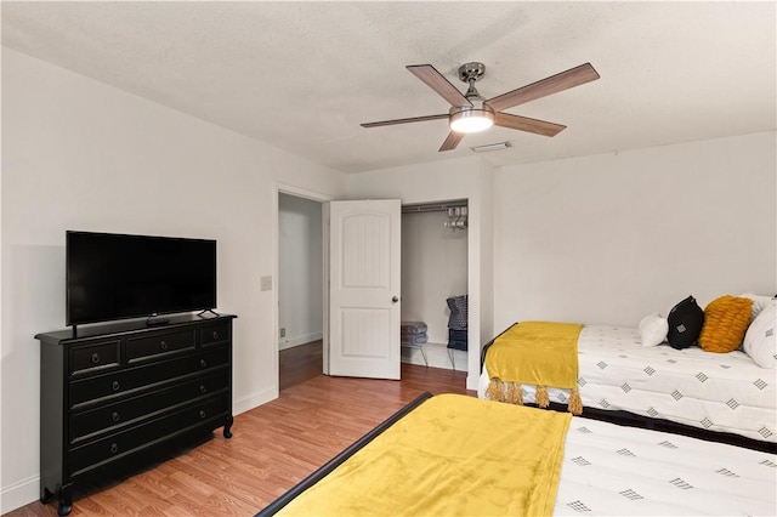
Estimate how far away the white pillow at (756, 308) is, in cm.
307.8
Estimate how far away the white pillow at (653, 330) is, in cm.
321.9
